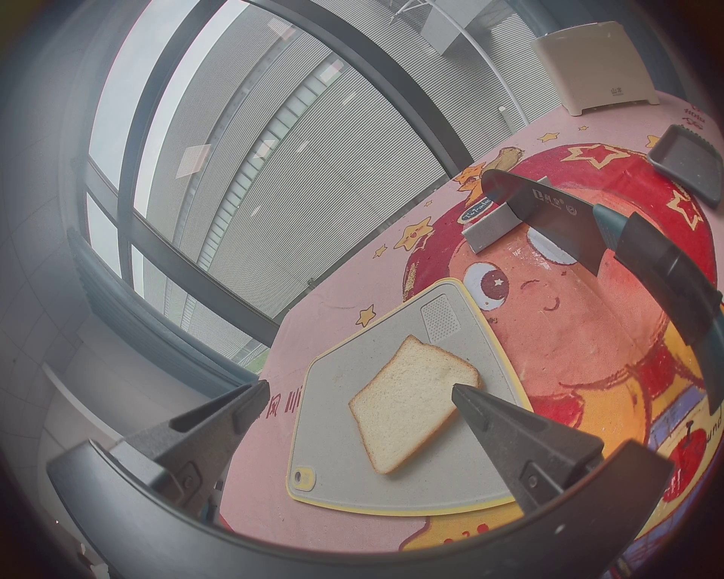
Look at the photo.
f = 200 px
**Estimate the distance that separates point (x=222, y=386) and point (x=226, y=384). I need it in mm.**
44 mm

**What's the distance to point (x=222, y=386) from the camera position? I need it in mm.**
1466 mm

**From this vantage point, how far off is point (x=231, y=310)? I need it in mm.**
1137 mm

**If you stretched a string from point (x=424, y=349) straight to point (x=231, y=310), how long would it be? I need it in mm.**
1338 mm

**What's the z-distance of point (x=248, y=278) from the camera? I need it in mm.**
977 mm

